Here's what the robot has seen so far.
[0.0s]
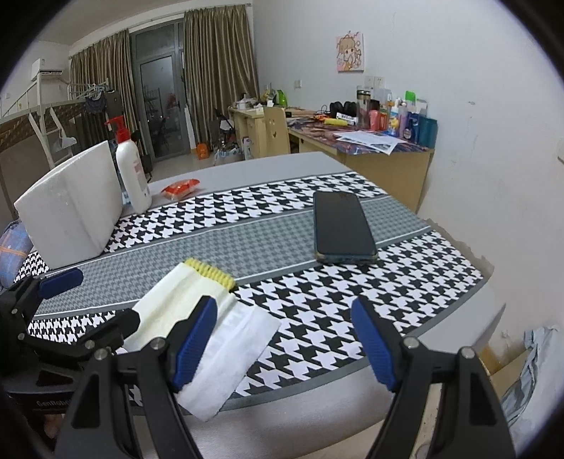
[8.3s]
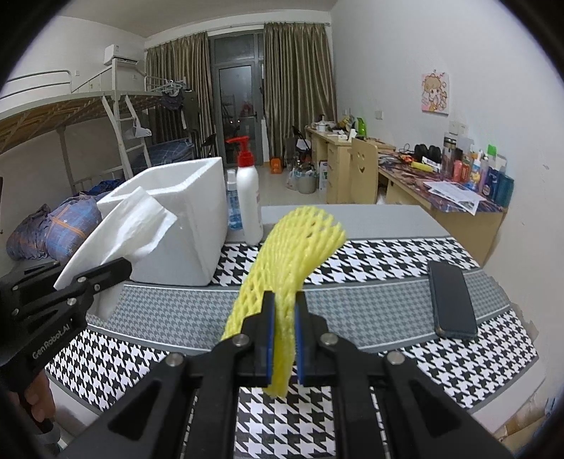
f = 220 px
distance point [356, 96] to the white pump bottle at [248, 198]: 282.4 centimeters
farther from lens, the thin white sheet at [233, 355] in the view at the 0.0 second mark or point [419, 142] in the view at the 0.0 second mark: point [419, 142] in the view at the 0.0 second mark
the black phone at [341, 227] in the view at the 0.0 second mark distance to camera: 28.1 centimeters
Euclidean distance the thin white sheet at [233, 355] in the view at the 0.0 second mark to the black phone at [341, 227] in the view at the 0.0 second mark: 20.3 centimeters
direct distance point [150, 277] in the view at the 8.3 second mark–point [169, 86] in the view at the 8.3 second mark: 314.6 centimeters
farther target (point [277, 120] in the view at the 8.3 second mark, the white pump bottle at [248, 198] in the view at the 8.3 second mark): point [277, 120] in the view at the 8.3 second mark
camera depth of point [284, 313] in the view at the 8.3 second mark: 10.0 centimeters
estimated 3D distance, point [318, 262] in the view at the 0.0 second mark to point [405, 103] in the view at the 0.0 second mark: 105.0 centimeters
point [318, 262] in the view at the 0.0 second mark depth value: 25.0 centimeters
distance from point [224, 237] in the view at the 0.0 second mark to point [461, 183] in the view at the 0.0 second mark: 98.8 centimeters
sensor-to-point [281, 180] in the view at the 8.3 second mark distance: 308.2 centimeters
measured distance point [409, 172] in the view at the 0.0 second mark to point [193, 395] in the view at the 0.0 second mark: 103.2 centimeters
